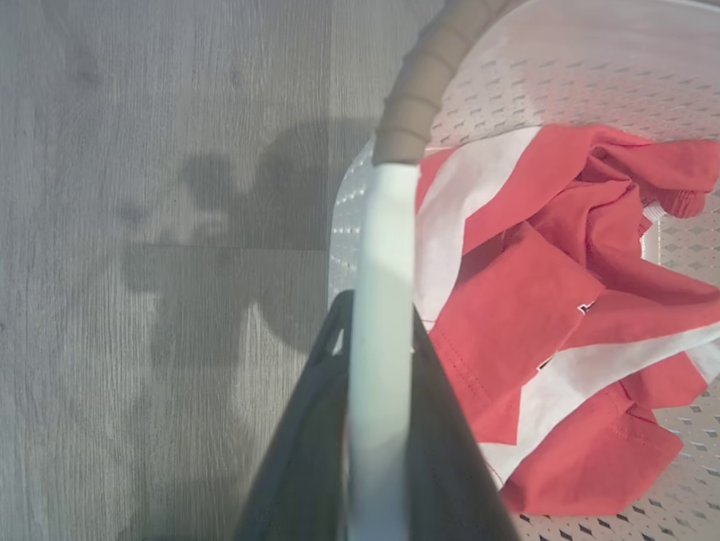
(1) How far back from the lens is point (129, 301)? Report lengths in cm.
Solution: 41.4 cm
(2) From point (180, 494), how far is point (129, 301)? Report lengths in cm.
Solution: 20.9 cm
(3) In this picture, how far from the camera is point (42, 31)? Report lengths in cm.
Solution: 38.1 cm
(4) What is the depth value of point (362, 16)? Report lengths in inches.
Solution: 18.1 in
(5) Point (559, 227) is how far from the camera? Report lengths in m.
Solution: 0.185 m
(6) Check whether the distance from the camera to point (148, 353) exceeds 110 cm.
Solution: no
